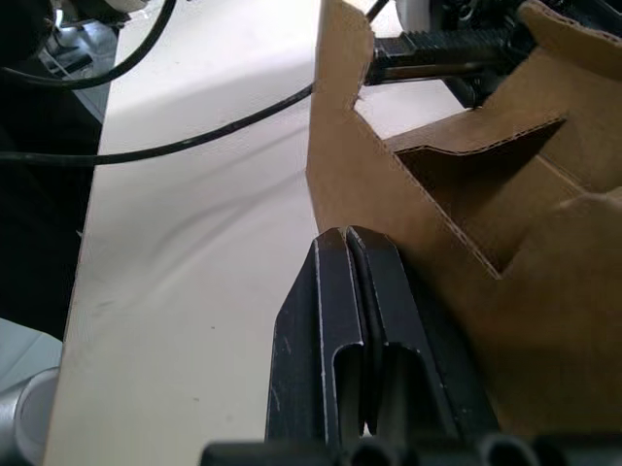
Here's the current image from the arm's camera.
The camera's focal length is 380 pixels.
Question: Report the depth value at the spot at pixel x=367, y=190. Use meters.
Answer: Approximately 0.090 meters.

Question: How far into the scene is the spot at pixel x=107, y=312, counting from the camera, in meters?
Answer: Approximately 0.215 meters.

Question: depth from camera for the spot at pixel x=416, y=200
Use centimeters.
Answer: Approximately 7.6 centimeters.

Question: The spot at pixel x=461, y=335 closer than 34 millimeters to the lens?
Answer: No.

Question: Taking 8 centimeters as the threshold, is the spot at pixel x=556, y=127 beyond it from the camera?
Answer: Yes.

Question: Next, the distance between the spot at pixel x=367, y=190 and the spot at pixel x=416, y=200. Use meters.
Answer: Approximately 0.016 meters.

